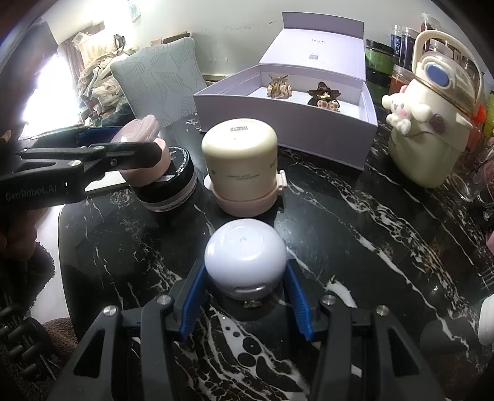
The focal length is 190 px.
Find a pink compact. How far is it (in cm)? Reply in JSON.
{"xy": [139, 136], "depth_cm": 11.2}
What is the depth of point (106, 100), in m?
1.280
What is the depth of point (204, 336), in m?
0.107
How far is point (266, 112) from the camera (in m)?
0.187
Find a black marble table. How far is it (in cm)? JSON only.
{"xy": [370, 247], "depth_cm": 13.1}
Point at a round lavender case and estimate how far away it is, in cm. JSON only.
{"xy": [245, 256], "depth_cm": 9.8}
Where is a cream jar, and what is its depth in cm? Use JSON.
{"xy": [240, 160], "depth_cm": 11.1}
